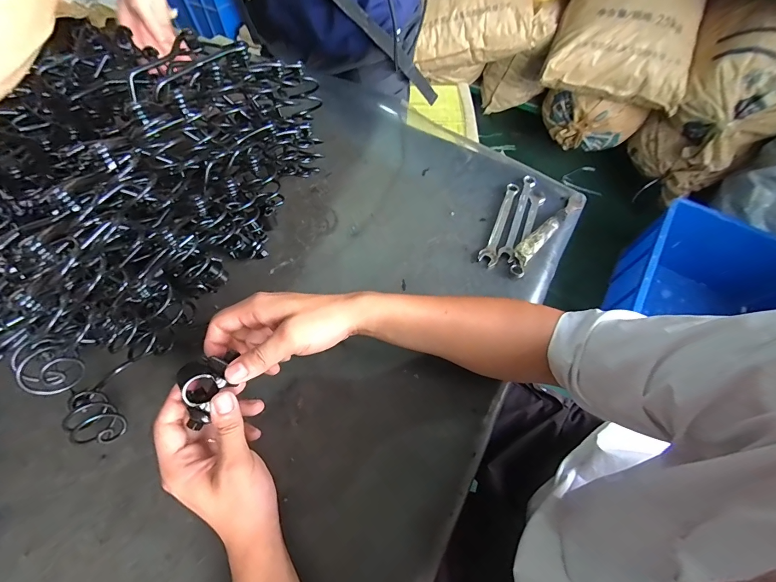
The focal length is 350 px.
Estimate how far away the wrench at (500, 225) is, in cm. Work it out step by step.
Edge pixels: (514, 183), (481, 261)
True span across the view ≈ 12.8 cm
Span in pixels = √((514 - 481)² + (261 - 183)²) = 85 px
Distance from the camera = focal length × true span / span in pixels = 350 × 12.8 / 85 = 52.7 cm
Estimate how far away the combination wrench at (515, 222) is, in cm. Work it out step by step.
Edge pixels: (527, 175), (498, 258)
True span across the view ≈ 13.4 cm
Span in pixels = √((527 - 498)² + (258 - 175)²) = 88 px
Distance from the camera = focal length × true span / span in pixels = 350 × 13.4 / 88 = 53.3 cm
